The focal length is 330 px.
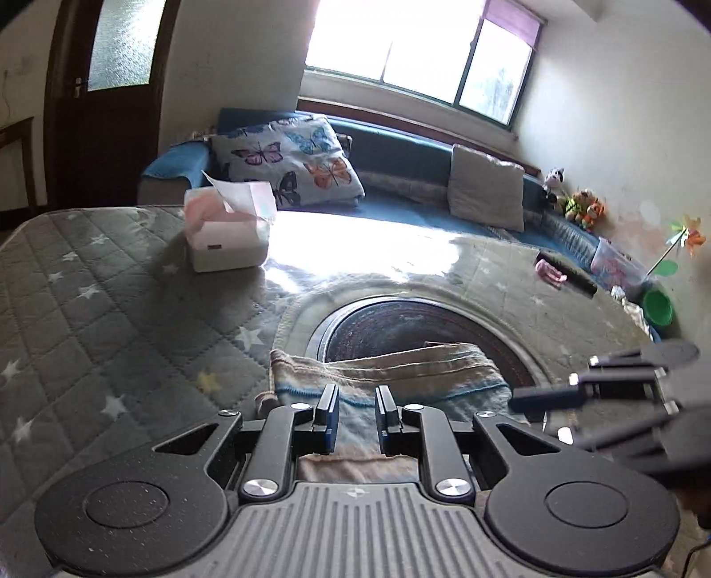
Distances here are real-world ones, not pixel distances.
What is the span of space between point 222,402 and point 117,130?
6.985 ft

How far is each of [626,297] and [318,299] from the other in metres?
2.027

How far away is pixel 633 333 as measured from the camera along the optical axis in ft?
1.685

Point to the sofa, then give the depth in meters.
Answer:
(401,160), 1.804 meters

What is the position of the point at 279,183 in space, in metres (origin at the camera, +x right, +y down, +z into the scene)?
(-0.331, -0.549, 1.304)

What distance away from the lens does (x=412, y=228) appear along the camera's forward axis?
583mm

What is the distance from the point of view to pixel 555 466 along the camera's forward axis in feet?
0.199

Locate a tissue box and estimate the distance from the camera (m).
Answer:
(227, 230), 0.323 m

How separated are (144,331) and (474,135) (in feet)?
9.983

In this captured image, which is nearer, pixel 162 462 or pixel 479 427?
pixel 162 462

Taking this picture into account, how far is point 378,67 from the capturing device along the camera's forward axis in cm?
211.7

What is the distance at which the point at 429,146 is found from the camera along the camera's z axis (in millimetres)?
1795

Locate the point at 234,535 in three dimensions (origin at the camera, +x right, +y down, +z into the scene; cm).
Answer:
(-2.2, 4.0, 4.6)

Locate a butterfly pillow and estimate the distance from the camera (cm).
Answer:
[293, 160], 134.6 cm

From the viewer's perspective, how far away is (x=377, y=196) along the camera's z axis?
1799mm

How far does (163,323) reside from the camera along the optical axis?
0.264 meters

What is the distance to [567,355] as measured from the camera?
38.0 cm

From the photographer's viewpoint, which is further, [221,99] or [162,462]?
[221,99]

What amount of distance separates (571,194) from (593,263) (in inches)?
28.89

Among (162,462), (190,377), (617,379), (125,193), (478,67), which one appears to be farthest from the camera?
(478,67)
